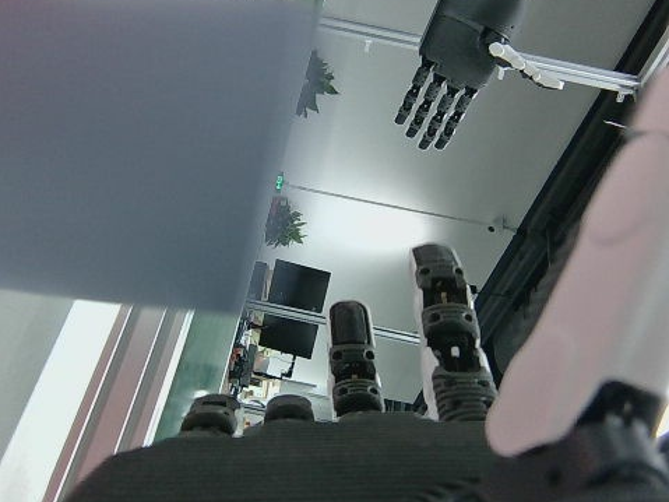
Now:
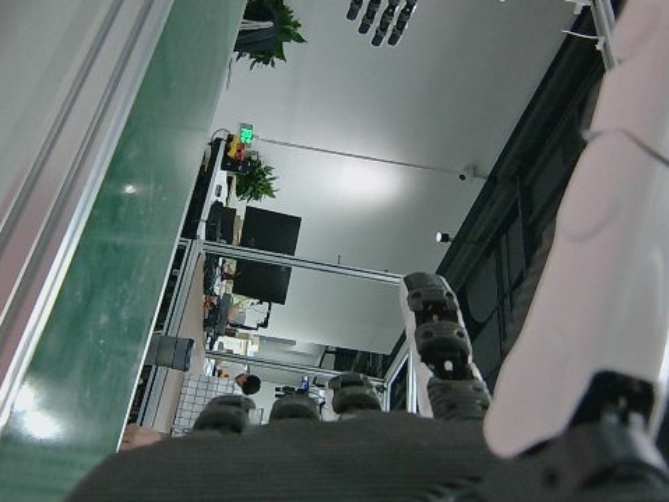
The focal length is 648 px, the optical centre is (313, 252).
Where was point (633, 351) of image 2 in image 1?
on the gripper
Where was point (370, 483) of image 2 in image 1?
on the gripper
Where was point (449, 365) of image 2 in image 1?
on the gripper
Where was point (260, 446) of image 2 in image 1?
on the gripper
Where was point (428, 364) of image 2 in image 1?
on the gripper
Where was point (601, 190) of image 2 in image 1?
on the gripper
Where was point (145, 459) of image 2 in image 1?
on the gripper
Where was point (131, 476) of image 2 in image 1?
on the gripper
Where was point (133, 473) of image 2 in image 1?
on the gripper
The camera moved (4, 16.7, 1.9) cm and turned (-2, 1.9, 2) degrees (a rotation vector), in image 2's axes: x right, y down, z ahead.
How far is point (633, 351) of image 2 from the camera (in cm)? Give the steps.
Same point in image 1: it moves with the camera, so can't triangulate
Depth ≈ 6.8 cm
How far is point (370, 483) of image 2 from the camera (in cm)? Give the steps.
Same point in image 1: it moves with the camera, so can't triangulate
Depth ≈ 7.9 cm
